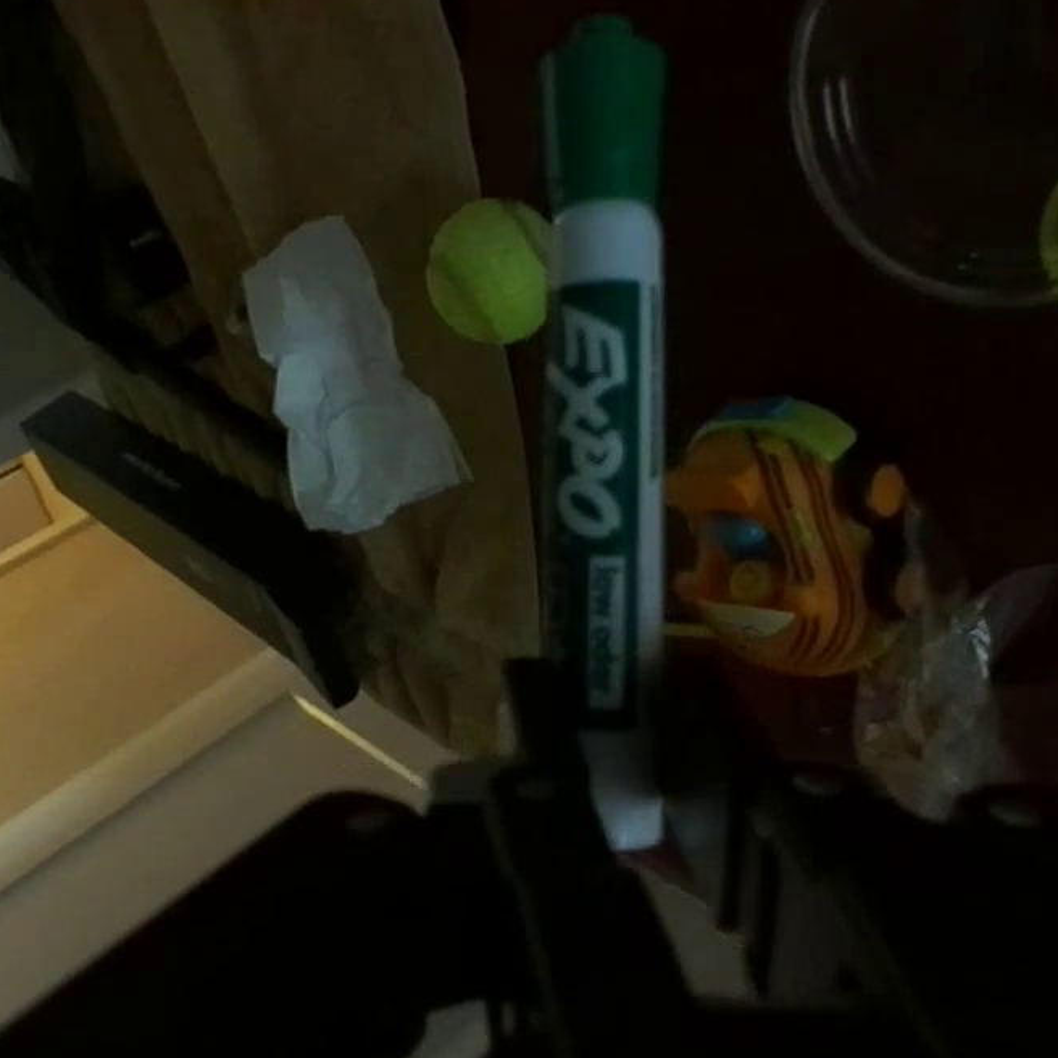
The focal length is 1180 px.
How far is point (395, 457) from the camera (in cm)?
67.7
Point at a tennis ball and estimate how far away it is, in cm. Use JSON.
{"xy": [483, 271], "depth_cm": 51.0}
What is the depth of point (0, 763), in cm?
297.6
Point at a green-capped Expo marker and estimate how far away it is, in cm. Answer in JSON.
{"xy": [605, 426], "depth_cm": 15.8}
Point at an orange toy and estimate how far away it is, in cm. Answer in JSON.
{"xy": [800, 557], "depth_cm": 46.3}
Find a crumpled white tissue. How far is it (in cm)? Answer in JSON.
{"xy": [349, 395], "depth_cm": 67.3}
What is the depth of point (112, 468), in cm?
102.7
